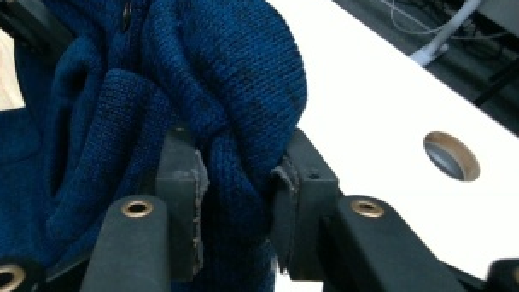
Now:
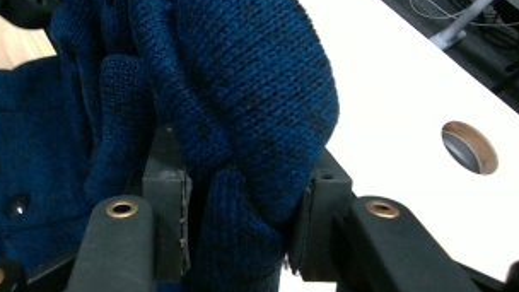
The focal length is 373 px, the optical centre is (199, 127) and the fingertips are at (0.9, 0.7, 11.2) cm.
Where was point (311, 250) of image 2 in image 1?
[299, 249]
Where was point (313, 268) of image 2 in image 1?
[300, 267]
